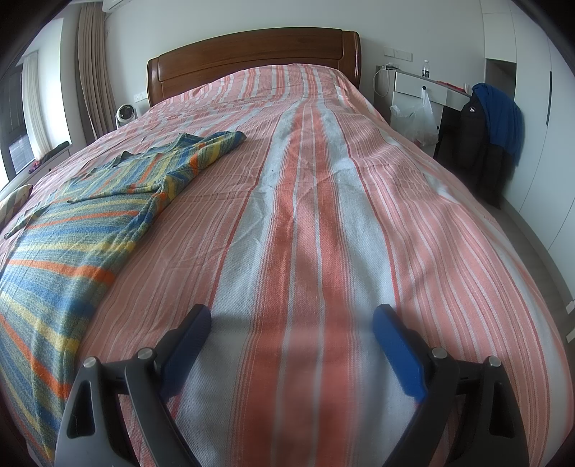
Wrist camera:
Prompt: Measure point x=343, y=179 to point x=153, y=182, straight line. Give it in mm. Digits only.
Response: 223

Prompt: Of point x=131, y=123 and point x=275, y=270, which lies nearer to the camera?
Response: point x=275, y=270

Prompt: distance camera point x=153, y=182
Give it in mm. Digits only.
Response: 228

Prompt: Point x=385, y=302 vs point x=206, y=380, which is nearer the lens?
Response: point x=206, y=380

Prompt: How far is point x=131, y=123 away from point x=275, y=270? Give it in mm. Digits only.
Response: 1559

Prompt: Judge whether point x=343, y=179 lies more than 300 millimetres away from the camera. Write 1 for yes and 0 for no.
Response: 0

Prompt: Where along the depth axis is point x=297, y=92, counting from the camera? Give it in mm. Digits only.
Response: 1079

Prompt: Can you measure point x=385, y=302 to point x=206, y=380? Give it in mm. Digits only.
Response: 100

